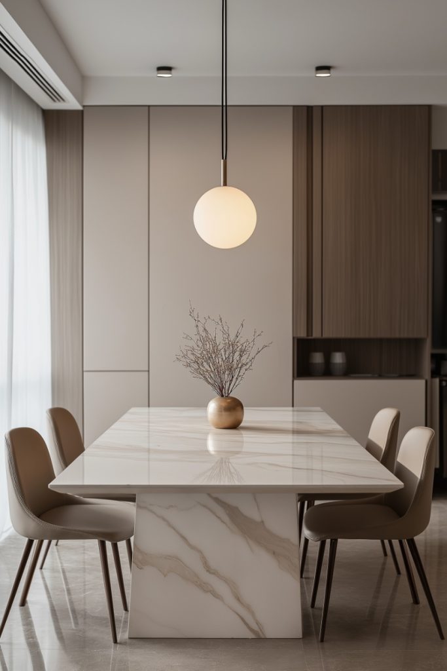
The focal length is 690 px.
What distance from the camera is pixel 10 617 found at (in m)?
2.80

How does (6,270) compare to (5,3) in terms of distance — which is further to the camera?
(6,270)

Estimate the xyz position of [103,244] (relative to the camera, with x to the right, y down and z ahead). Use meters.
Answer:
(-0.84, -0.64, 4.84)

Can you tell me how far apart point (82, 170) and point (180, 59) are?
1.01 metres

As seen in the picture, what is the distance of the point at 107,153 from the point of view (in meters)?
4.82

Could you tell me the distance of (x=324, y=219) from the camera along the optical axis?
15.9ft

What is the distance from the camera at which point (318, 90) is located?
4801mm

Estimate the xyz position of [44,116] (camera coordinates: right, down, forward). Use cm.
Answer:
(-125, -152, 480)

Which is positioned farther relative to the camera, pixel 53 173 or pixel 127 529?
pixel 53 173

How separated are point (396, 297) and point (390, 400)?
28.5 inches

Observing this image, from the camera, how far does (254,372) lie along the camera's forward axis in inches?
192

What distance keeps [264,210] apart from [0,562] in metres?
2.82

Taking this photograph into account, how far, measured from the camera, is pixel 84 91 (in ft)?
15.7

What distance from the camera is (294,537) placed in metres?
2.57

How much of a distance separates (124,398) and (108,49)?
229 cm

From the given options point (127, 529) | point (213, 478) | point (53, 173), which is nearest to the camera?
point (213, 478)

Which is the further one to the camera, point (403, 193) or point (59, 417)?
point (403, 193)

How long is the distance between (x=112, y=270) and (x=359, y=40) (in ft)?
7.17

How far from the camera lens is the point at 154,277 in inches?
191

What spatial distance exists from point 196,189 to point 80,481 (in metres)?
3.07

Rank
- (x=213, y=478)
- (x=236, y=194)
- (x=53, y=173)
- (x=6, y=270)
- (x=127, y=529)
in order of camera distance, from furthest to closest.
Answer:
(x=53, y=173), (x=6, y=270), (x=236, y=194), (x=127, y=529), (x=213, y=478)

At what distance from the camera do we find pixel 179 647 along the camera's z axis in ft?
8.30

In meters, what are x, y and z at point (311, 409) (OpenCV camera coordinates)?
(0.50, 0.42, 3.88)
